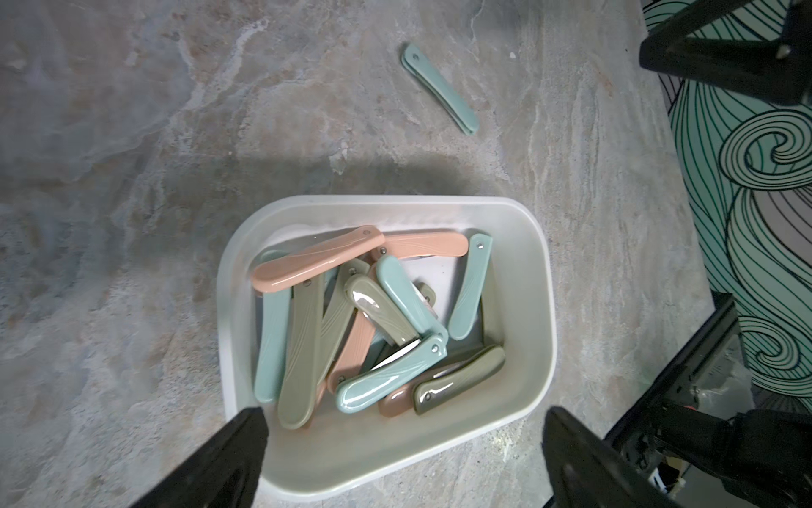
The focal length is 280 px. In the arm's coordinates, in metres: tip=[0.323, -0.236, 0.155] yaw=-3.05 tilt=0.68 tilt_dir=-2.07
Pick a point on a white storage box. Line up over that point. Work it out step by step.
White storage box: at (319, 461)
Going straight down, the gripper lands at: (331, 347)
Offset right in the image ≈ -0.011 m
Offset up in the image ≈ -0.061 m
Image right, in the arm's axes = (cos(yaw), sin(yaw)) = (cos(-3.05), sin(-3.05)) = (-0.996, -0.091)
Image up, in the arm's axes = (-sin(yaw), cos(yaw)) = (0.091, -0.996)
Move = offset right × image right + offset up × image up = -0.011 × (-0.996, -0.091) + (-0.061) × (0.091, -0.996) = (0.005, 0.062) m
New position = tip + move = (0.323, -0.236) + (0.005, 0.062) = (0.328, -0.174) m
Length of the move = √(0.005² + 0.062²) = 0.062 m
Already lined up (within 0.02 m)? 0.062 ≥ 0.02, so no
